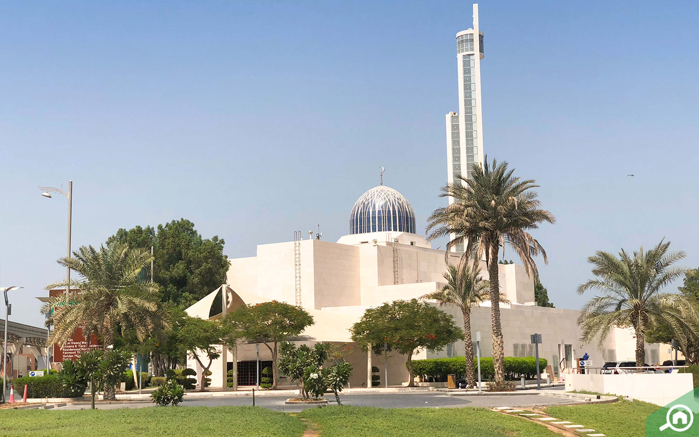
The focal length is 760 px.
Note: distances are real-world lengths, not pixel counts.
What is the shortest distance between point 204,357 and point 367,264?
2191 cm

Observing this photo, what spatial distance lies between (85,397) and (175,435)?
2358cm

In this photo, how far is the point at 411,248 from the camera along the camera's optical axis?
78.5m

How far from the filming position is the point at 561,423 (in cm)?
2122

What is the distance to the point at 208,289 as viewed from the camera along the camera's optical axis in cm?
7738

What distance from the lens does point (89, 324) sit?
3791cm

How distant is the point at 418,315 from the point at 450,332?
292 centimetres

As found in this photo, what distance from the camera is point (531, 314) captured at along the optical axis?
2768 inches

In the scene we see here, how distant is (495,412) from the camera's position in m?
23.2

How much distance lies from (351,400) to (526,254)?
40.8 feet

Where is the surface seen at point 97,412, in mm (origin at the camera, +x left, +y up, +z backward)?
(7358, -5669, -22172)

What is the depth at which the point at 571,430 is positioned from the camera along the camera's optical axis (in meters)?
20.2

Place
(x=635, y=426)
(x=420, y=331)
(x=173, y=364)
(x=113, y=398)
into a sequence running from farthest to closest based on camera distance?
(x=173, y=364) → (x=420, y=331) → (x=113, y=398) → (x=635, y=426)

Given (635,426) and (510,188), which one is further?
(510,188)

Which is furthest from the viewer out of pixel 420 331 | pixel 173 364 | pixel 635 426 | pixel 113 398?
pixel 173 364

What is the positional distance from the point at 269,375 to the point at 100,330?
16130 mm

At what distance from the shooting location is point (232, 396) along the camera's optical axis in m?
40.1

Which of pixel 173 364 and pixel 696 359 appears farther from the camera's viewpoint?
pixel 173 364

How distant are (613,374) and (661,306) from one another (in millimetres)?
9629

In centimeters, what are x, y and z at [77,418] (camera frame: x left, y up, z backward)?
(732, -537, -2041)

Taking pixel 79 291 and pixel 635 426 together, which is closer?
pixel 635 426

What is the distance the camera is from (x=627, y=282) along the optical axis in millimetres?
40656

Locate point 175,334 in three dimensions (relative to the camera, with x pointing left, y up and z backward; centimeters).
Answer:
(1084, -726, -4738)
